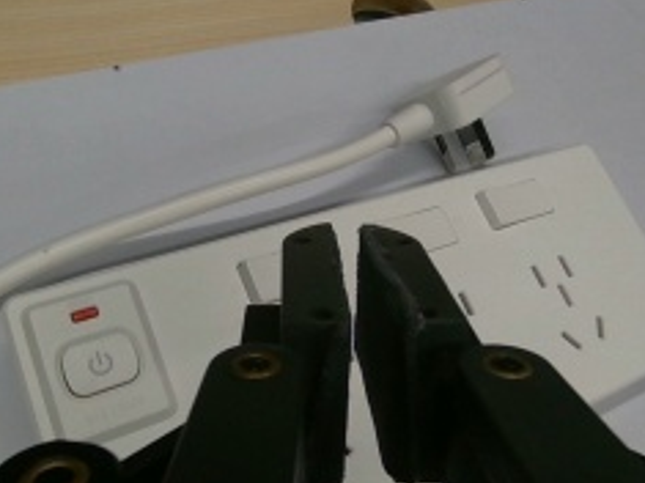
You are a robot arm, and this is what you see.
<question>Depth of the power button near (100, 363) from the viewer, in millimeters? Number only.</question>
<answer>145</answer>
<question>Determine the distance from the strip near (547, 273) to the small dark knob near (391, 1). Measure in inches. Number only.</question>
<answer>7.1</answer>
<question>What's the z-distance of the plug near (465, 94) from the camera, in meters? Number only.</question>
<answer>0.212</answer>
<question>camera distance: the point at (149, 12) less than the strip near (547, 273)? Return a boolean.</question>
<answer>false</answer>
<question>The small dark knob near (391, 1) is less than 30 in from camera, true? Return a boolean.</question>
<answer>true</answer>
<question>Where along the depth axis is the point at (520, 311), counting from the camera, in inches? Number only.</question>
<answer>7.6</answer>
